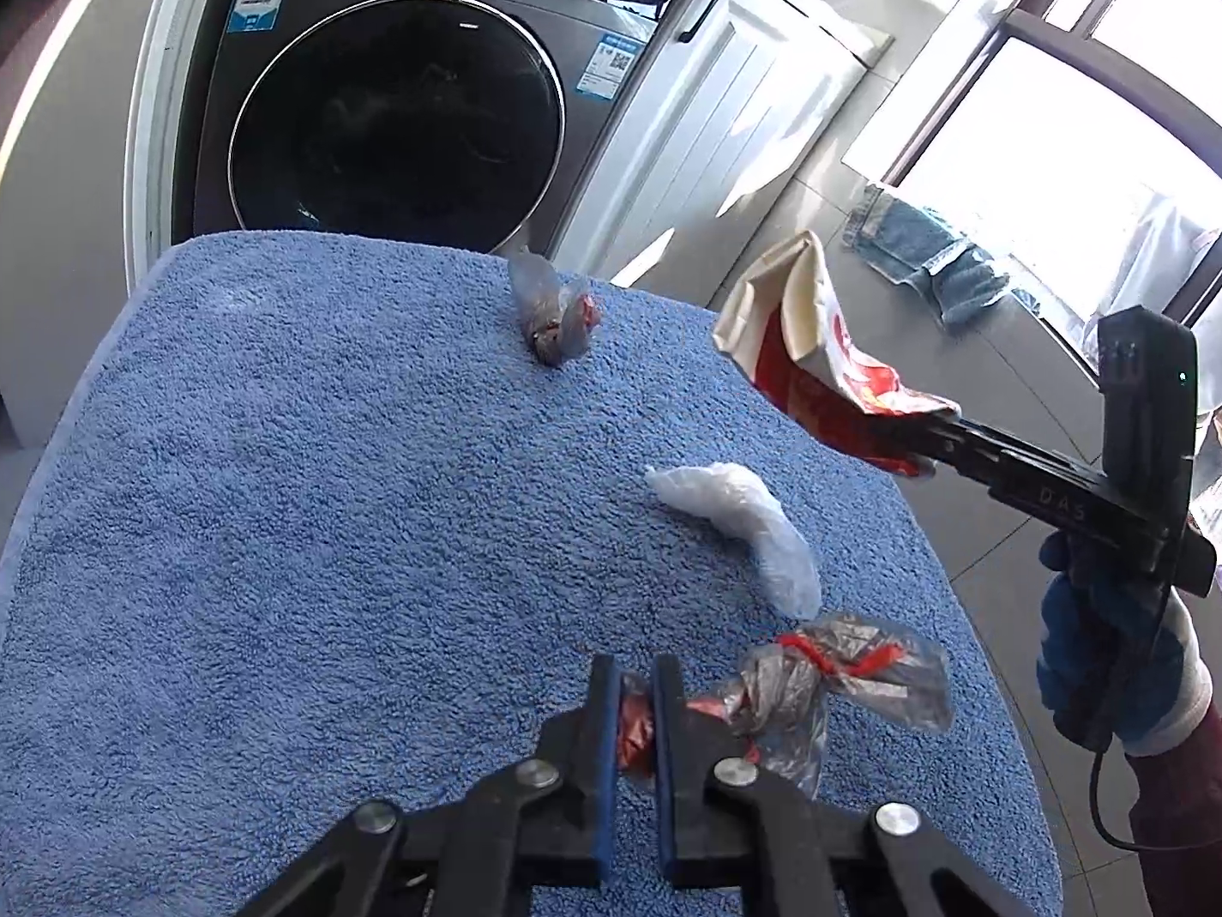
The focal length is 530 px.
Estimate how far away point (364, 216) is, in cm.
57.4
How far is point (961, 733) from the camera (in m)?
0.276
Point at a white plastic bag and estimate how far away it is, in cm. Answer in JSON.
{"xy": [731, 493], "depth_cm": 26.4}
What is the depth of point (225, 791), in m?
0.111
